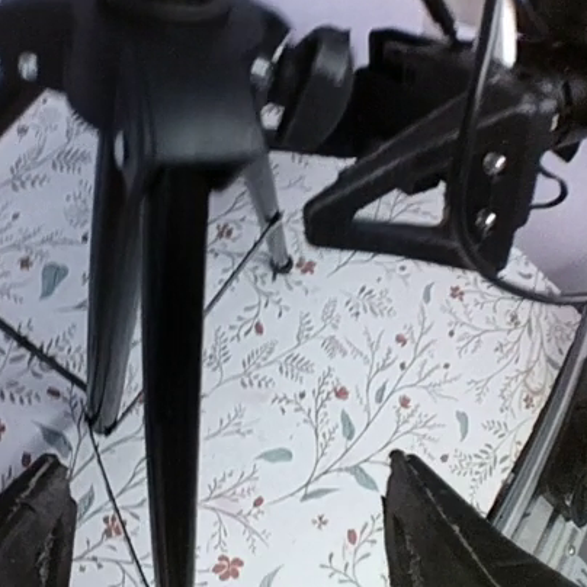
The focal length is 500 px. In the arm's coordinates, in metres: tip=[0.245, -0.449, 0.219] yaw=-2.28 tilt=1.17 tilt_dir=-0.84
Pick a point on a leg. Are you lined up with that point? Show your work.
Leg: pixel (176, 209)
Going straight down, the gripper lands at: (201, 500)
Error right in the picture ≈ -0.021 m
Error up in the picture ≈ 0.035 m
Picture right, in the arm's axes = (cos(yaw), sin(yaw)) = (cos(-2.28), sin(-2.28)) = (-0.651, -0.759)
Picture up, in the arm's axes = (-sin(yaw), cos(yaw)) = (0.759, -0.651)
Move = error right * picture right + error up * picture up = -0.021 * (-0.651, -0.759) + 0.035 * (0.759, -0.651) = (0.040, -0.007) m
Target = tip + move = (0.245, -0.449) + (0.040, -0.007) = (0.285, -0.456) m
Length of the move = sqrt(0.040^2 + (-0.007)^2) = 0.041 m
Lined up (within 0.02 m)? 0.041 >= 0.02, so no
